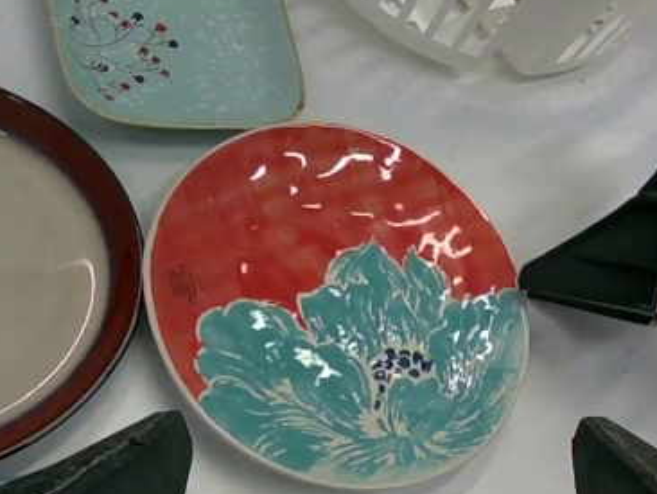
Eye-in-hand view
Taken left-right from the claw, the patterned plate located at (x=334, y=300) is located 3.4 centimetres to the left.
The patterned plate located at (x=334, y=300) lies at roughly 39.4 centimetres from the camera.
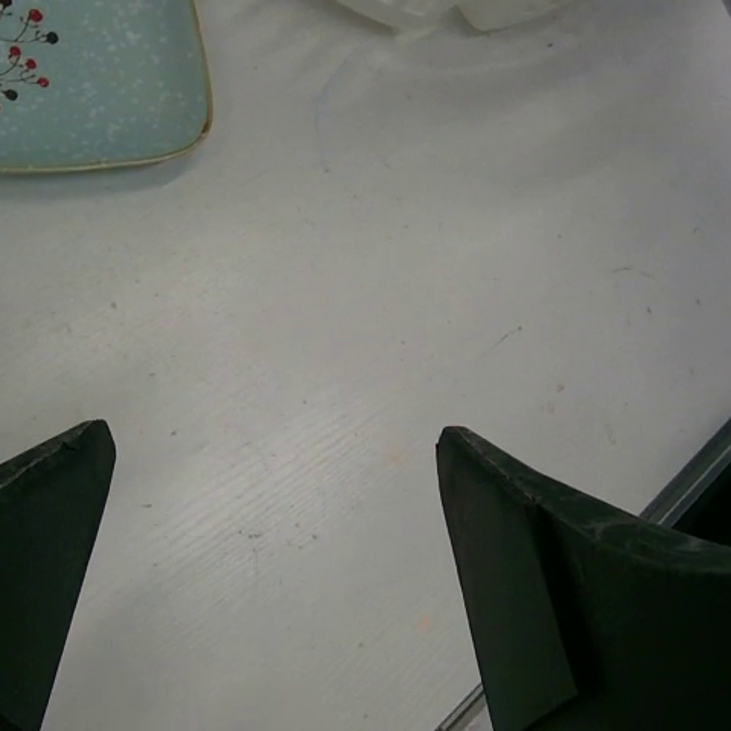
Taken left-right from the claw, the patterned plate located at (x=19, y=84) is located 12.5 centimetres to the left.
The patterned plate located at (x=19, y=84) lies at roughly 27.8 centimetres from the camera.
